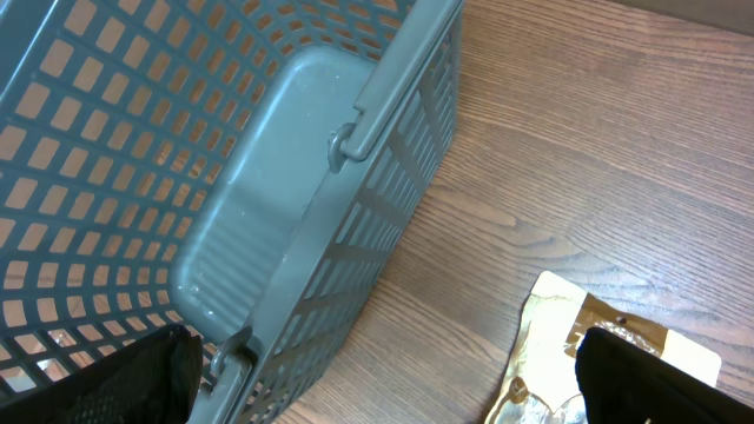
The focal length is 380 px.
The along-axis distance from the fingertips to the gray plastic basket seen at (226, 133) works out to 36.4cm.
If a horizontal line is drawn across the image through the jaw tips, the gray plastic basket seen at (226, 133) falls above it.
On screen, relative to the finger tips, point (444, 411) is lower.
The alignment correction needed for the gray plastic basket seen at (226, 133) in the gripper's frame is 17.6cm to the left and 3.9cm down.
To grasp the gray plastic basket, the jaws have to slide left.
